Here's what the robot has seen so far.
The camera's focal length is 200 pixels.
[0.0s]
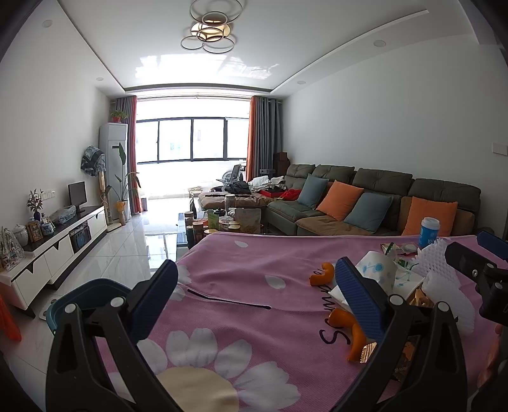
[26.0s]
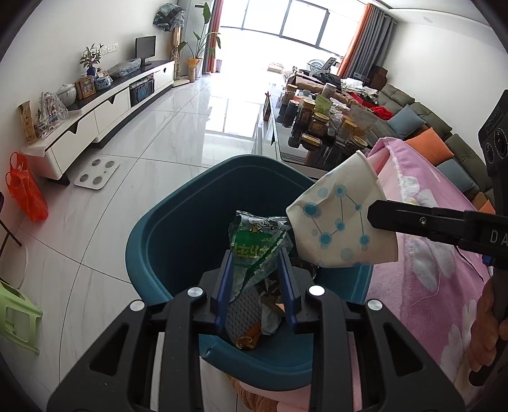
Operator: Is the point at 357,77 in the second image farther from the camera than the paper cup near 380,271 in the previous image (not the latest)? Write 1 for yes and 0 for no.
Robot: 1
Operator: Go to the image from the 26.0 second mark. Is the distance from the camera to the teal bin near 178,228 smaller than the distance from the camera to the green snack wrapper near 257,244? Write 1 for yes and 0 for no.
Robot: 0
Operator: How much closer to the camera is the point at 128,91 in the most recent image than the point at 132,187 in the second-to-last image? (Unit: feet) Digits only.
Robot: 5.7
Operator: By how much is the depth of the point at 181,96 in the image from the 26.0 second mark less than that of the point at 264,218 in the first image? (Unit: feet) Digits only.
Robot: 2.0
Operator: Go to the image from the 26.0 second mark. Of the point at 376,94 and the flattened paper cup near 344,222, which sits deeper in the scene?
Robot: point at 376,94
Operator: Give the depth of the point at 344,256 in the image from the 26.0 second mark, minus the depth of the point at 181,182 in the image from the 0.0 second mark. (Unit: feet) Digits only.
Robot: -13.9
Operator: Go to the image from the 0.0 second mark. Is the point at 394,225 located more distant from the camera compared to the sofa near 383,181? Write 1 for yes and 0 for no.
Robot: 0
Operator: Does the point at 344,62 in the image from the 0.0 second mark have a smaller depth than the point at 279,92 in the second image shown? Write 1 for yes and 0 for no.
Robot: 0
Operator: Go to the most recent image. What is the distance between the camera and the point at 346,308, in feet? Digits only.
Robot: 0.2
